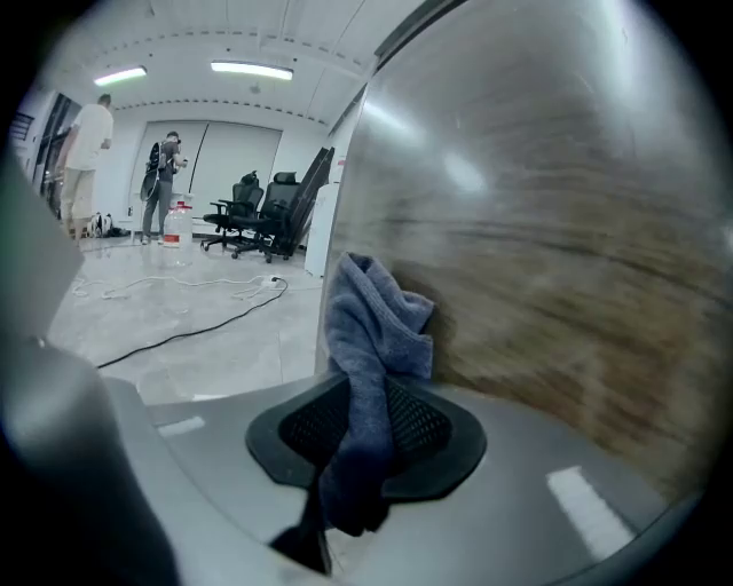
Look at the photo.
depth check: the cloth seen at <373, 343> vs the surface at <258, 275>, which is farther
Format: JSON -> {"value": "surface at <258, 275>"}
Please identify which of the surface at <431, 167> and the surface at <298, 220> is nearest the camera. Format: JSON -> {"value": "surface at <431, 167>"}
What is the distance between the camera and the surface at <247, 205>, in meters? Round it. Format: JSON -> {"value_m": 1.7}
